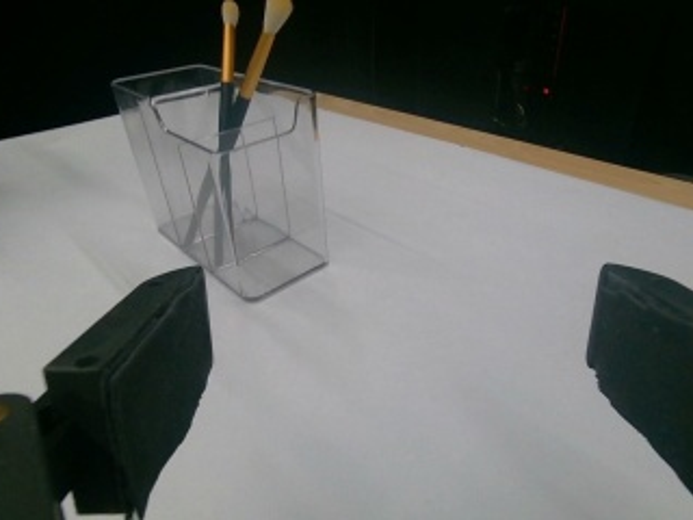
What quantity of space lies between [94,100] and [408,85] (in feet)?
3.59

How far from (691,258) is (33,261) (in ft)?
1.35

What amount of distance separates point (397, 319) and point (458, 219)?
116mm

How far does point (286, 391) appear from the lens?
20.7 cm

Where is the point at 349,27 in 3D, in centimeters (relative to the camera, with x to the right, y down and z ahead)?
(1.0, -72.9, 146.8)

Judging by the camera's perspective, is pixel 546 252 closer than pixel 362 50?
Yes

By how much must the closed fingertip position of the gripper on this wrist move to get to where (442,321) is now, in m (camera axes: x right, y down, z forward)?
(0.038, 0.025, 0.128)

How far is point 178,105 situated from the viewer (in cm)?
28.2

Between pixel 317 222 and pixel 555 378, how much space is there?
0.477ft

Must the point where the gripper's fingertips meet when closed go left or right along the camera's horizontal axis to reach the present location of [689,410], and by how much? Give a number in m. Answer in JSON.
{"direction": "right", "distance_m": 0.041}

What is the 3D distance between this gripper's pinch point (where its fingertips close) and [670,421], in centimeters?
5.9

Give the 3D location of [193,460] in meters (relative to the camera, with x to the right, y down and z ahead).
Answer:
(-0.058, 0.076, 0.180)

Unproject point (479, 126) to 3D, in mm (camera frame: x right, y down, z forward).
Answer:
(490, -490, 1718)

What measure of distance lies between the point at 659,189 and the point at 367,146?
0.837 ft

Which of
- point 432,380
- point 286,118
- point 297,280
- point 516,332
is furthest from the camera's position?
point 297,280

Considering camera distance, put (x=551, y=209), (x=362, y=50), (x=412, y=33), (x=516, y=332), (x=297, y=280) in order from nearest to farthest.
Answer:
(x=516, y=332) < (x=297, y=280) < (x=551, y=209) < (x=362, y=50) < (x=412, y=33)

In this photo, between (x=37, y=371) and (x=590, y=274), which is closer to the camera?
(x=37, y=371)

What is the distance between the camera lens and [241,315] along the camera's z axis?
0.25 meters

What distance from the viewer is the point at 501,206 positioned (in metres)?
0.34

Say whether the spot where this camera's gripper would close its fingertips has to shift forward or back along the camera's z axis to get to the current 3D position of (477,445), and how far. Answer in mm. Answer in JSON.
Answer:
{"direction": "forward", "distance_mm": 67}

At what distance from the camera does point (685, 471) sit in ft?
0.23

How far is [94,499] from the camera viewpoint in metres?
0.06

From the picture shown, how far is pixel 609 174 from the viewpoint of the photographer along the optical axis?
1.346ft

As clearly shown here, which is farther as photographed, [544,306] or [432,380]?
[544,306]

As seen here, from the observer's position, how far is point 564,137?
188.3 cm

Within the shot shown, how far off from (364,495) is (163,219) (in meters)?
0.22

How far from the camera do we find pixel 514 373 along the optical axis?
20.9 cm
